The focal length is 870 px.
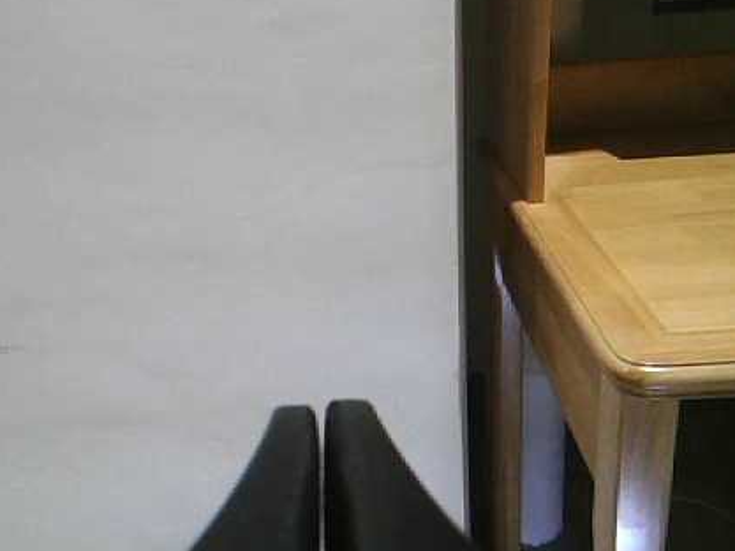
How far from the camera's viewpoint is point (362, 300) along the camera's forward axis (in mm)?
851

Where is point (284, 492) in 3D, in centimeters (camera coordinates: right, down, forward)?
(-0.9, 2.3, 9.3)

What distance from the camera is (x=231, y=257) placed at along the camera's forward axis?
82.8 centimetres

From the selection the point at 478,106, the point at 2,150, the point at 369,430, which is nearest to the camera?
the point at 369,430

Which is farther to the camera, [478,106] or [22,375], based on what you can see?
[478,106]

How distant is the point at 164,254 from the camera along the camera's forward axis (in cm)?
82.4

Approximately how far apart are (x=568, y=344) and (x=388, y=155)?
0.788 ft

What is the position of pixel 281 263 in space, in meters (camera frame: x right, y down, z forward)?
(-0.082, -0.012, 0.831)

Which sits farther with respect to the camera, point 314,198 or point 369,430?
point 314,198

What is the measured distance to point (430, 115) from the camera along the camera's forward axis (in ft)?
2.549

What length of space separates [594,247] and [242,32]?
0.345 meters

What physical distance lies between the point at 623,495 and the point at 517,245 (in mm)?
279

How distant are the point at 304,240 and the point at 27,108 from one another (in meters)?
0.276

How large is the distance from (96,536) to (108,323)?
269 mm

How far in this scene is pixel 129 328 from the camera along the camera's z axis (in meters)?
0.855

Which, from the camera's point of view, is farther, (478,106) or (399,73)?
(478,106)

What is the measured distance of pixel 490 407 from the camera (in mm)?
1127

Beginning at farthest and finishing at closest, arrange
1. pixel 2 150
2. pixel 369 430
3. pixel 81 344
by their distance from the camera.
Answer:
pixel 81 344 → pixel 2 150 → pixel 369 430

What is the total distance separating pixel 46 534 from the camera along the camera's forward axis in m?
0.960

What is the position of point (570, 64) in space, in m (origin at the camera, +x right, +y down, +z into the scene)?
(0.227, -0.238, 0.994)

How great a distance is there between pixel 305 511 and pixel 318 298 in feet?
2.493

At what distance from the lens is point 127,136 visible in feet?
2.542

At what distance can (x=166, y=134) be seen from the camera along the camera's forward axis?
775mm
